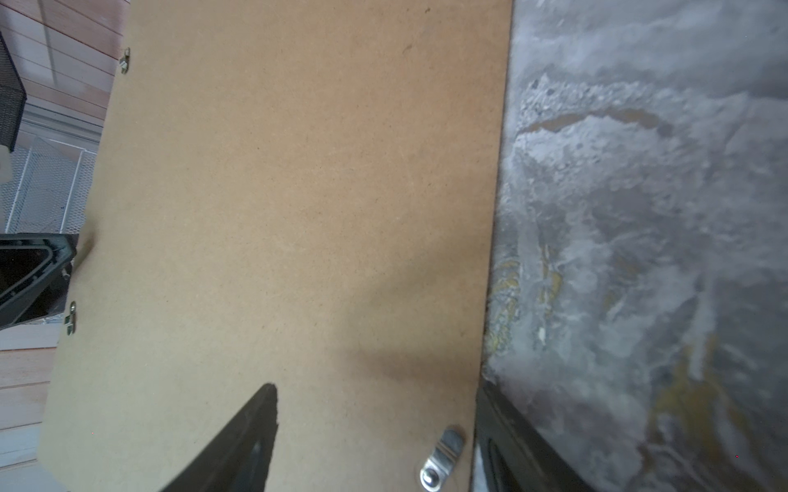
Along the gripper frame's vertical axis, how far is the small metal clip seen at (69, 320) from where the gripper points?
4.7 inches down.

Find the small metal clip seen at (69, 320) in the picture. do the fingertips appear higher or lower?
Lower.

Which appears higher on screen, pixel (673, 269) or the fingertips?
Pixel (673, 269).

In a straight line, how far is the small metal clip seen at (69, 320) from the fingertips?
Approximately 15.4 inches.

